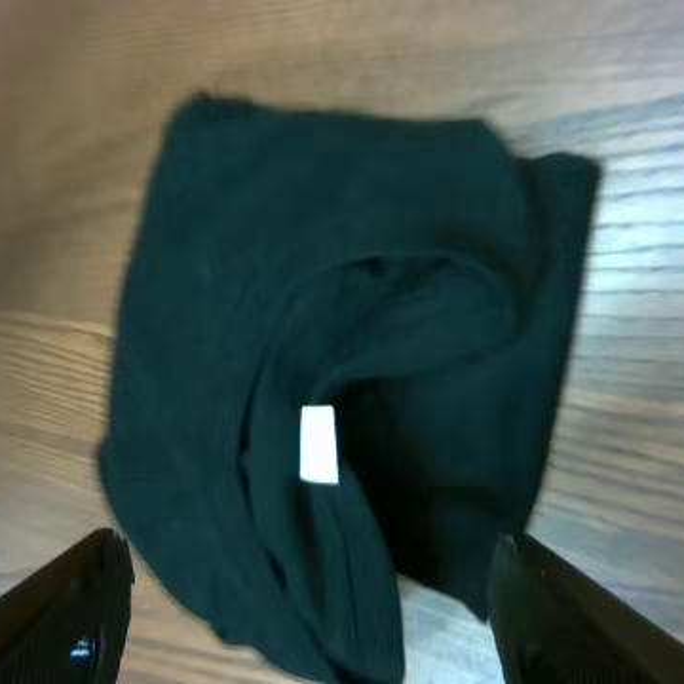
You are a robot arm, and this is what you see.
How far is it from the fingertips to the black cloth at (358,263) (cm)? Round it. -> 17 cm
